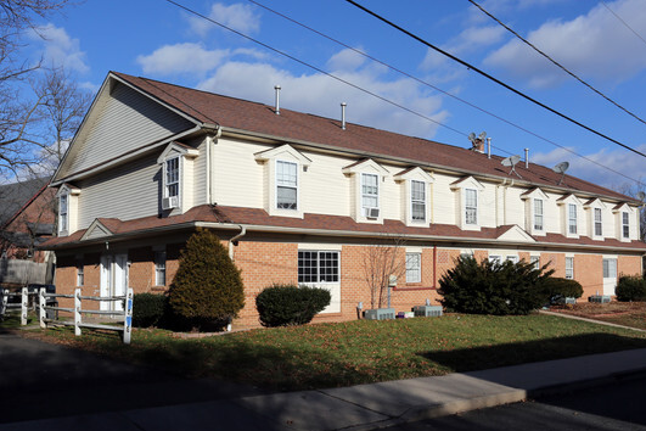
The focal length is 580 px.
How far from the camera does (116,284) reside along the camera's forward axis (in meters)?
21.7

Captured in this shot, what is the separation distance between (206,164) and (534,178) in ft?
62.1

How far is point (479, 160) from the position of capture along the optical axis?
30.1 meters

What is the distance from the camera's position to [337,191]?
20613mm

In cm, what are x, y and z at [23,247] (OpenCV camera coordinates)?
(-2328, 252, 4505)

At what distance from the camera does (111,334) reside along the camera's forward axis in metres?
15.3

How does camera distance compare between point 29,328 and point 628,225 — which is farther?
point 628,225

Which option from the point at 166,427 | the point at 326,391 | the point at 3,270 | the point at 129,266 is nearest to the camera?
the point at 166,427

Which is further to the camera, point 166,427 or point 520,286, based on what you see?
point 520,286

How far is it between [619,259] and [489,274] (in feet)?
54.7

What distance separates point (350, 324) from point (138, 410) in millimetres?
10536

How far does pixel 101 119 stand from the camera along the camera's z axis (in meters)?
24.5

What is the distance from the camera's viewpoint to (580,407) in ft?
30.2

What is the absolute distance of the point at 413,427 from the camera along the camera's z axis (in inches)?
304

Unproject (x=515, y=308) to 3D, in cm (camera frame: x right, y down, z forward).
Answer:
(732, 355, 2184)

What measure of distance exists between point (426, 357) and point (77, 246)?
16.9 meters

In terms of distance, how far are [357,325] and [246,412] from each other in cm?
962

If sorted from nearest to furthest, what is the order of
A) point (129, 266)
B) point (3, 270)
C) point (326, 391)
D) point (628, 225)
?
point (326, 391)
point (129, 266)
point (628, 225)
point (3, 270)

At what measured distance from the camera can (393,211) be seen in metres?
22.2

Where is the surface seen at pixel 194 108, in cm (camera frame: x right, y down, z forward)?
(-424, -349, 1914)

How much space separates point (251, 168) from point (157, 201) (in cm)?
400

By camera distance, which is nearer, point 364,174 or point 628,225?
point 364,174

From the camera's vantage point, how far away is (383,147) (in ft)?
76.7
